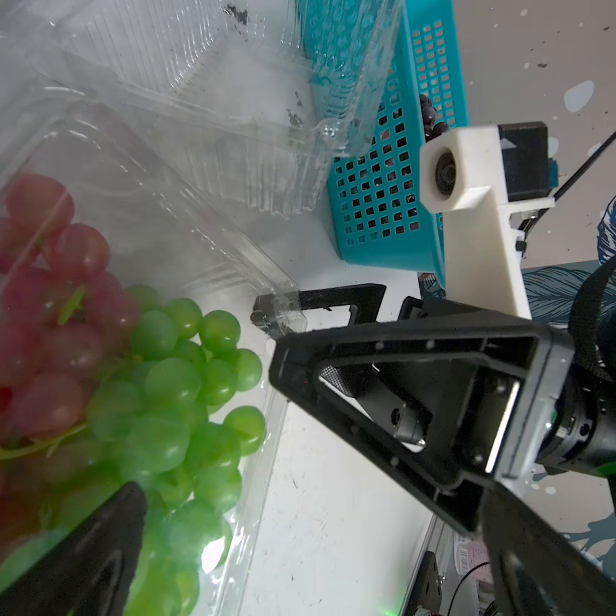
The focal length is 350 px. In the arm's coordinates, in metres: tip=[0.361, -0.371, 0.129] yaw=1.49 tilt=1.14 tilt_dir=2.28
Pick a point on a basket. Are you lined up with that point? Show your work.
Basket: at (388, 234)
Spot straight below the gripper: (102, 456)
Error right in the image ≈ 0.190 m
Error up in the image ≈ 0.152 m
Image right, in the arm's axes = (cos(yaw), sin(yaw)) = (cos(1.49), sin(1.49)) = (0.081, 0.997)
Image up, in the arm's axes = (-sin(yaw), cos(yaw)) = (-0.997, 0.081)
Move = error right * image right + error up * image up = 0.190 * (0.081, 0.997) + 0.152 * (-0.997, 0.081) = (-0.136, 0.202) m
Goal = tip + move = (0.361, -0.371) + (-0.136, 0.202) = (0.225, -0.169) m
Length of the move = sqrt((-0.136)^2 + 0.202^2) = 0.244 m
Lined up (within 0.02 m)? 0.244 >= 0.02, so no
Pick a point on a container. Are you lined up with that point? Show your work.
Container: at (268, 93)
Spot straight below the gripper: (102, 456)
Error right in the image ≈ 0.095 m
Error up in the image ≈ 0.249 m
Image right, in the arm's axes = (cos(yaw), sin(yaw)) = (cos(1.49), sin(1.49)) = (0.081, 0.997)
Image up, in the arm's axes = (-sin(yaw), cos(yaw)) = (-0.997, 0.081)
Move = error right * image right + error up * image up = 0.095 * (0.081, 0.997) + 0.249 * (-0.997, 0.081) = (-0.241, 0.115) m
Goal = tip + move = (0.361, -0.371) + (-0.241, 0.115) = (0.120, -0.256) m
Length of the move = sqrt((-0.241)^2 + 0.115^2) = 0.267 m
Lined up (within 0.02 m)? 0.267 >= 0.02, so no
